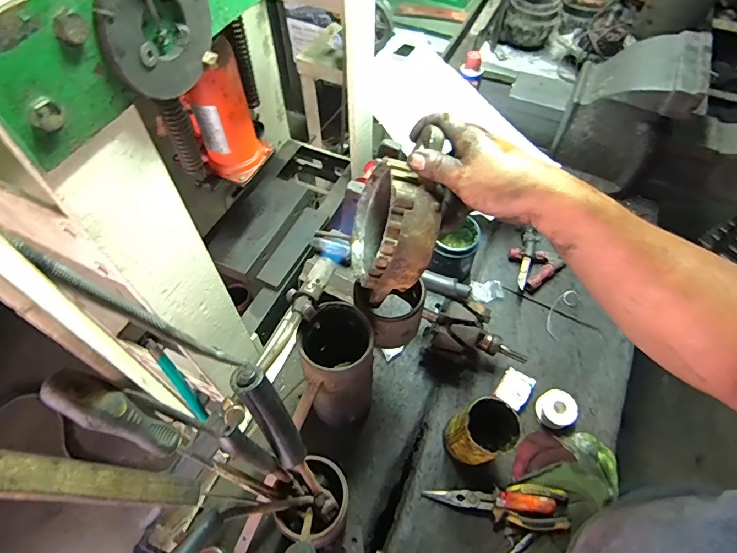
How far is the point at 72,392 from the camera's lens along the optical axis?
29.2cm

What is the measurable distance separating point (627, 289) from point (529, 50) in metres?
1.057

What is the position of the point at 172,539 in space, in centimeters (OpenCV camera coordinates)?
(-24.1, 32.3, 52.7)

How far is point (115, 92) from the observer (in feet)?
1.398

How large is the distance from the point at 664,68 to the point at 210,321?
91.5 cm

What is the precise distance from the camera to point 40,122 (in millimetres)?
368

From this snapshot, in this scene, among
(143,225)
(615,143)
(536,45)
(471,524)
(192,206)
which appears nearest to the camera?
(143,225)

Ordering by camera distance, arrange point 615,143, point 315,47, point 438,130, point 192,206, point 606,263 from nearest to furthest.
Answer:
point 606,263
point 438,130
point 615,143
point 315,47
point 192,206

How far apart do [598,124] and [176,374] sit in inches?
39.79

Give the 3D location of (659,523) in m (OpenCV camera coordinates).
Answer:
(0.234, 0.198, 0.344)

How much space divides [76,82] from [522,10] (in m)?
1.112

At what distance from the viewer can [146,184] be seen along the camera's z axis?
52.5 cm

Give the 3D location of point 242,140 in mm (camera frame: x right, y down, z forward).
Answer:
(-246, -265, 836)

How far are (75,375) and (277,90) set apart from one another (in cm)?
110.2

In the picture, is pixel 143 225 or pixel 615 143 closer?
pixel 143 225

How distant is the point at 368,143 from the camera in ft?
3.617

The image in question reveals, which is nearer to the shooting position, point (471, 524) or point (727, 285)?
point (727, 285)

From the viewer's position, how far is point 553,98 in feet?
2.911

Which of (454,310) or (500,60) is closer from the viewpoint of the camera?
(454,310)

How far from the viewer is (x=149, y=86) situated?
1.447 feet

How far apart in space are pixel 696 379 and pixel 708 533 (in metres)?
0.145

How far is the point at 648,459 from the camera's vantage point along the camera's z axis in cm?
129.7

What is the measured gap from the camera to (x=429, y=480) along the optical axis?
0.627m
